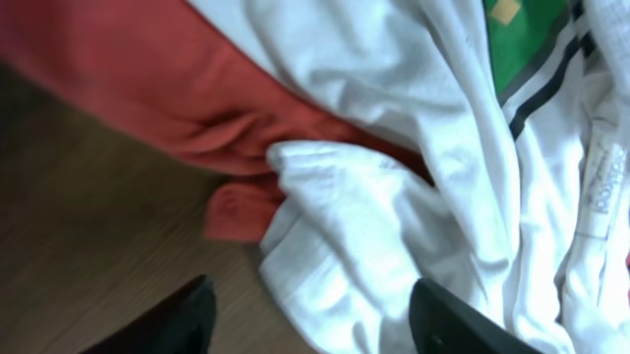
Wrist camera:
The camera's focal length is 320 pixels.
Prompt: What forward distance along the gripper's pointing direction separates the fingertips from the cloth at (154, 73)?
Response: 7.1 cm.

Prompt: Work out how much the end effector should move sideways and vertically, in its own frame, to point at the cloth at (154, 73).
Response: 6.9 cm to the left and 5.5 cm up.

